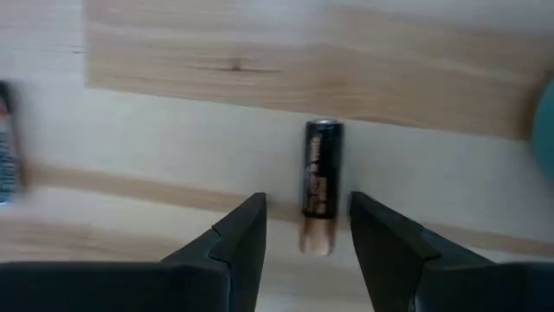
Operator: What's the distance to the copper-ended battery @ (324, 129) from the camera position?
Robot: about 0.098 m
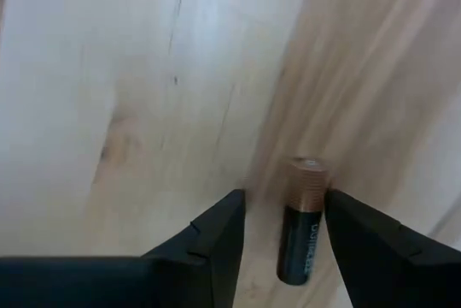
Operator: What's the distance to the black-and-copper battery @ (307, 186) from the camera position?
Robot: about 0.104 m
